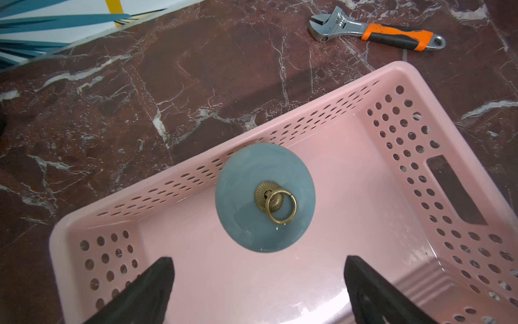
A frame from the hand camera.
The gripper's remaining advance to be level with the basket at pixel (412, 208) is 11.4 cm.
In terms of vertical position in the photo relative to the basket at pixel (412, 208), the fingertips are further down.
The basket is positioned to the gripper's right.
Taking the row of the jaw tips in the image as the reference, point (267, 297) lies below it.
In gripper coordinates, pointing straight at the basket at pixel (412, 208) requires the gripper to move down.
